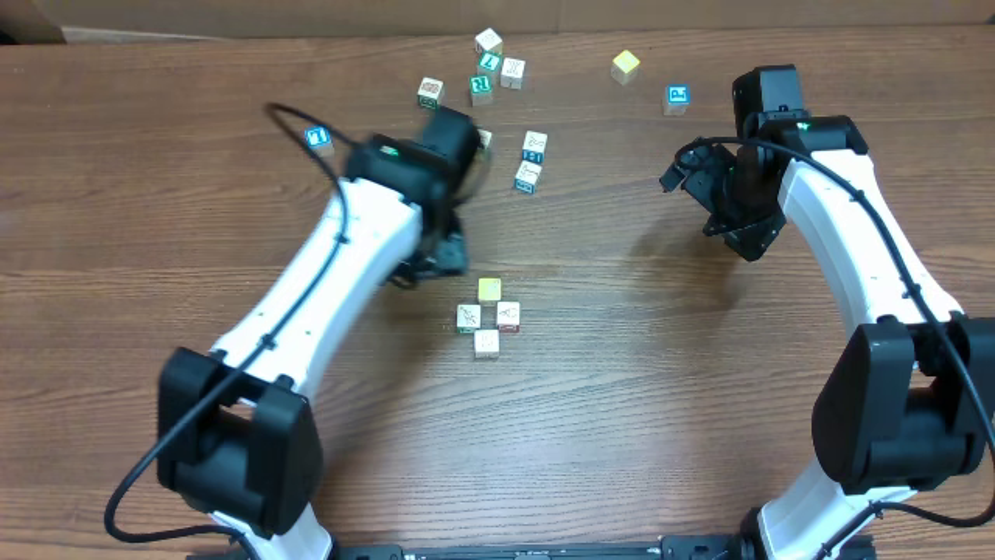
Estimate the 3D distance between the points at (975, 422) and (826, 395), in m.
0.09
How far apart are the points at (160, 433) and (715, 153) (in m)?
0.61
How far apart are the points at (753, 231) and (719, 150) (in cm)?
9.7
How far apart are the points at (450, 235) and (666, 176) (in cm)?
25.7
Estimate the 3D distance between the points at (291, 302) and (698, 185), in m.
0.48
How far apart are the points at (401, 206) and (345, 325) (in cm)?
9.8
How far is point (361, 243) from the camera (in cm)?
50.7
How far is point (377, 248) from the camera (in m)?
0.51
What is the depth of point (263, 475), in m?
0.44
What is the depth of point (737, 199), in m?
0.73
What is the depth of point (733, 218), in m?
0.77
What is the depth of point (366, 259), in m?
0.50
